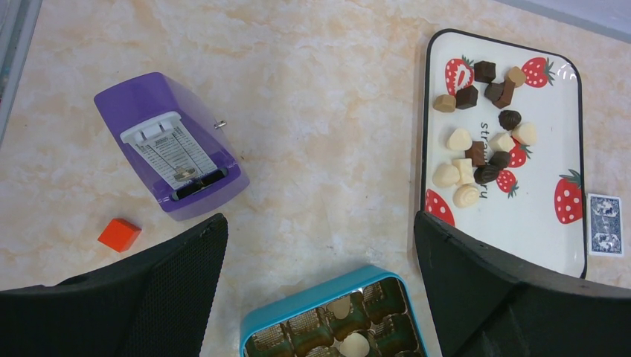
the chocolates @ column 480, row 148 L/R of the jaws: Right
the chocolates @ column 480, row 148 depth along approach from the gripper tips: 0.230 m
